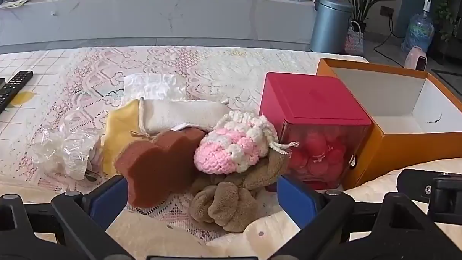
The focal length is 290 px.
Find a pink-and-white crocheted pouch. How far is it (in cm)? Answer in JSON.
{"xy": [231, 146], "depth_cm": 29.7}
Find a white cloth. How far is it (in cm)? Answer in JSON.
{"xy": [182, 112], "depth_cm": 40.2}
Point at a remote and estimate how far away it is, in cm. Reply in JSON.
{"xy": [4, 100], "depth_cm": 47.4}
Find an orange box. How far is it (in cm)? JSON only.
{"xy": [422, 138], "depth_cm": 29.5}
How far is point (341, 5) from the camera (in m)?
1.587
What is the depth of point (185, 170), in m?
0.337
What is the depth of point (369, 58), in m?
1.877
